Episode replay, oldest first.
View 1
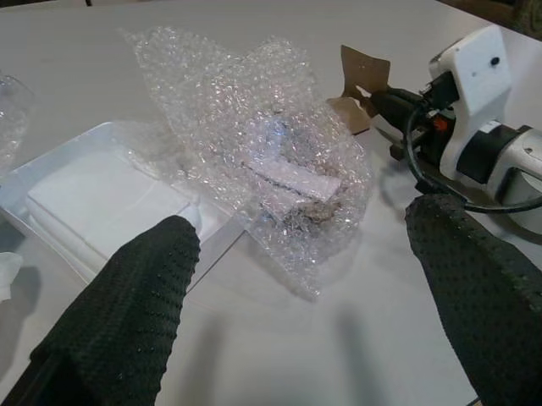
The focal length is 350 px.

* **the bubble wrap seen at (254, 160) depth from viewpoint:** 9.4 inches
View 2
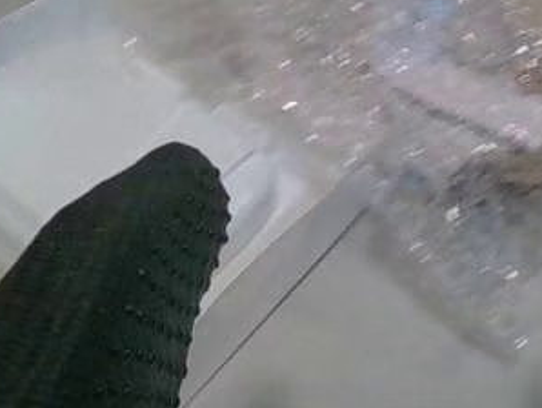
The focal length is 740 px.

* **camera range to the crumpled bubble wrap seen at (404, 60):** 9.5 inches
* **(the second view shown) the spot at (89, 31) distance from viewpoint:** 10.5 inches
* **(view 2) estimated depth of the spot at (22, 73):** 10.0 inches
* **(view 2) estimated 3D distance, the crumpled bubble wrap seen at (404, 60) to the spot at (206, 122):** 2.7 inches
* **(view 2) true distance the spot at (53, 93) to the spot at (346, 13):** 3.8 inches
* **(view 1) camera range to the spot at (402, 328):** 7.9 inches
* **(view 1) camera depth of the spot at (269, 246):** 8.5 inches
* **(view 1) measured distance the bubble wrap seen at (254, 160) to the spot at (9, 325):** 6.6 inches
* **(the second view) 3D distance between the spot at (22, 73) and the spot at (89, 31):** 1.1 inches
